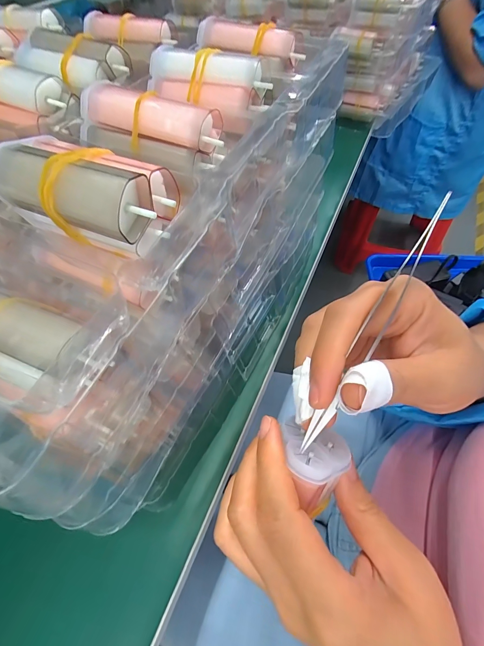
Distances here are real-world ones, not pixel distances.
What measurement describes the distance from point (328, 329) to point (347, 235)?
1.098 m

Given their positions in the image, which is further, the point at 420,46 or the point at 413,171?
the point at 413,171

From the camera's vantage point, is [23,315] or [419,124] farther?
[419,124]

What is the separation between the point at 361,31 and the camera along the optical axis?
0.402 metres

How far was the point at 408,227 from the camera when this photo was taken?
133.9cm

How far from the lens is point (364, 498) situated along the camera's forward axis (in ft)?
0.504

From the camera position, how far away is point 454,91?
740mm

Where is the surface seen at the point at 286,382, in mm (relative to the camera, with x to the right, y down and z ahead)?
(62, 83, 430)

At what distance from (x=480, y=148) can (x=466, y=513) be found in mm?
1011

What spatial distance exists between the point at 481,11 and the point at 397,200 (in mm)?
413

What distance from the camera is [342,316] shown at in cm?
13.6

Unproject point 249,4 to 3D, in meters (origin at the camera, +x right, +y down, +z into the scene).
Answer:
(0.010, -0.440, 0.427)

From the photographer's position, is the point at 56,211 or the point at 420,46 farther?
the point at 420,46

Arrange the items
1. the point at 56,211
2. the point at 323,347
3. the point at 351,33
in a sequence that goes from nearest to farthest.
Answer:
the point at 56,211 → the point at 323,347 → the point at 351,33

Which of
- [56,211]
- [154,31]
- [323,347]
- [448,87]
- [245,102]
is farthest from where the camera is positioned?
[448,87]

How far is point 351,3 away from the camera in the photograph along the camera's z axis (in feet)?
1.279

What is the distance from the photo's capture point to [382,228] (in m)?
1.397

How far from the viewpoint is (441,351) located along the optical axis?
146 millimetres

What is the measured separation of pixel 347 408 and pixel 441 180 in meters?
1.016

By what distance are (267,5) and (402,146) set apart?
1.885 ft

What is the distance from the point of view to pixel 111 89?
0.146 meters

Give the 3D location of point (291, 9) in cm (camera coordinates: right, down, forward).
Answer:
(6.6, -41.5, 41.0)
